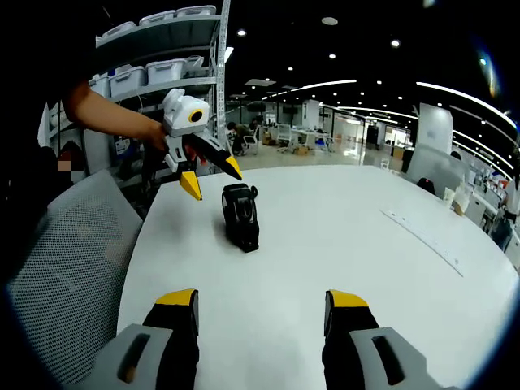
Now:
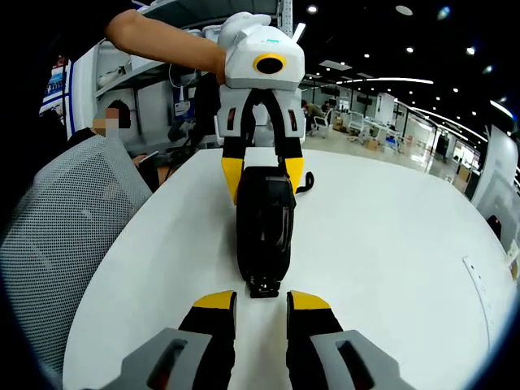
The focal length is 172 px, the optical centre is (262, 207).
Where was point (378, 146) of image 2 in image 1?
[308, 151]
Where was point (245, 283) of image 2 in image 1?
[238, 248]
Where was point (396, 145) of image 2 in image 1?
[326, 145]
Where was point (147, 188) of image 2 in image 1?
[138, 217]
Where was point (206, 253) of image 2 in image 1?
[208, 242]
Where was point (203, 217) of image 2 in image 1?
[194, 225]
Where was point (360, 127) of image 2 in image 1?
[288, 137]
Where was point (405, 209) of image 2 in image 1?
[327, 193]
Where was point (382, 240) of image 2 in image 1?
[311, 213]
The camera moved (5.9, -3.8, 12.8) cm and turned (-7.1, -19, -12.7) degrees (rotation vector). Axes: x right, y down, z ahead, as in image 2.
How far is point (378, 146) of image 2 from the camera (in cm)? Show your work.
Same point in image 1: (308, 151)
Lens distortion: too large to triangulate
Depth by eye: about 343.7 cm
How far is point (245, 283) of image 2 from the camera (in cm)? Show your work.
Same point in image 1: (238, 248)
Lens distortion: too large to triangulate
Depth by eye: about 15.0 cm
